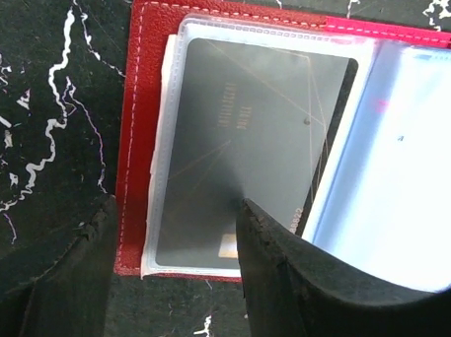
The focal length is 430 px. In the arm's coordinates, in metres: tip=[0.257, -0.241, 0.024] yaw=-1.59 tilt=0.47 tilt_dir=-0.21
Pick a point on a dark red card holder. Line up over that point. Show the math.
Dark red card holder: at (162, 9)
Going straight down, the gripper lands at: (174, 206)
Gap right in the image ≈ -0.003 m
Gap up in the image ≈ 0.065 m
Image right, in the arm's axes = (cos(yaw), sin(yaw)) = (cos(-1.59), sin(-1.59)) = (-0.019, -1.000)
Image up, in the arm's axes = (-sin(yaw), cos(yaw)) = (1.000, -0.019)
Move = gap right × image right + gap up × image up = -0.003 × (-0.019, -1.000) + 0.065 × (1.000, -0.019) = (0.065, 0.002) m
Target = tip + move = (0.257, -0.241) + (0.065, 0.002) = (0.322, -0.239) m
Distance to move = √(0.065² + 0.002²) = 0.065 m
Lined up before the move (within 0.02 m)? 0.065 ≥ 0.02, so no
